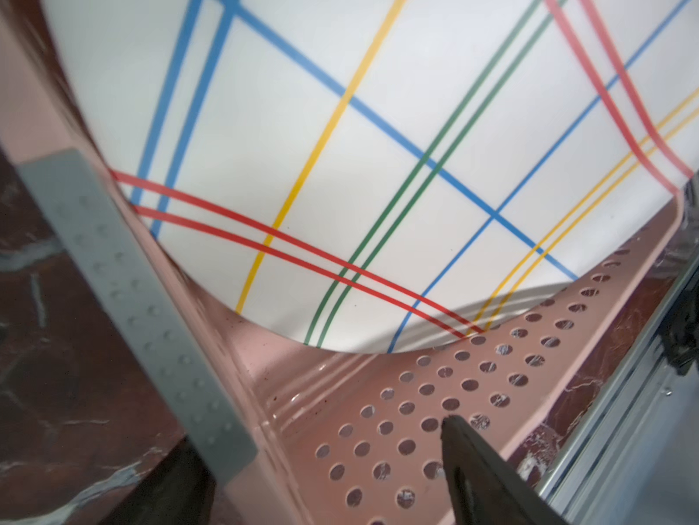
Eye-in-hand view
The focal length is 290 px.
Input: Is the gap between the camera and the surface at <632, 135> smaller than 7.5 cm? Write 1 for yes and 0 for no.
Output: 0
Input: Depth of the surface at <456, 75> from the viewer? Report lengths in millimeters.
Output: 101 mm from the camera.
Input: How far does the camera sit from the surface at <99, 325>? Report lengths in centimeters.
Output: It's roughly 12.7 cm from the lens.
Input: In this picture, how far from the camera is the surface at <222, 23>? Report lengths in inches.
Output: Approximately 2.9 in.
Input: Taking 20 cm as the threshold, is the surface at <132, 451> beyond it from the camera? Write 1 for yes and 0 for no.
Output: 0
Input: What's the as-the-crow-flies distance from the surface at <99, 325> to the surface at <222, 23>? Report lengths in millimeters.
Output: approx 129 mm
